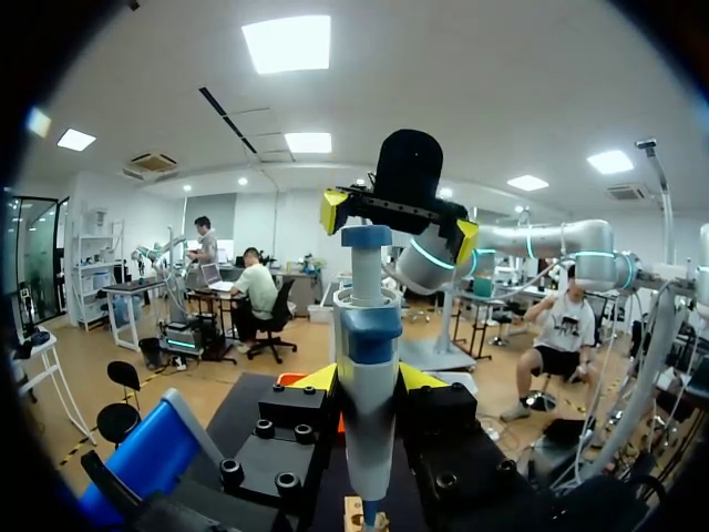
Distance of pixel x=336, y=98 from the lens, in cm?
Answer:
It's about 175.1 cm away.
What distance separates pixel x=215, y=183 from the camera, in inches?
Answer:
That's 150.9 in.
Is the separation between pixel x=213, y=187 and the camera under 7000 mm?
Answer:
yep
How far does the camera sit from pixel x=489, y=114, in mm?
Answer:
The depth is 1701 mm.
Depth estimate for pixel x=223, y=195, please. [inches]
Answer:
186.6 in or so.
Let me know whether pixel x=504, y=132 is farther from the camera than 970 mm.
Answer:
yep
